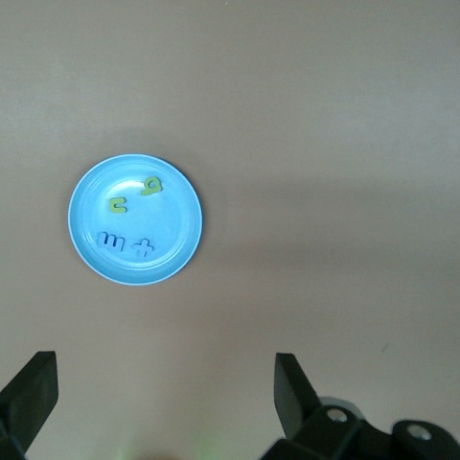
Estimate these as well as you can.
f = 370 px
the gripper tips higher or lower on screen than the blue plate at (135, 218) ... lower
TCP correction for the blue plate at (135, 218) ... left by 72 mm and up by 51 mm
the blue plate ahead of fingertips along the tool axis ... 412 mm
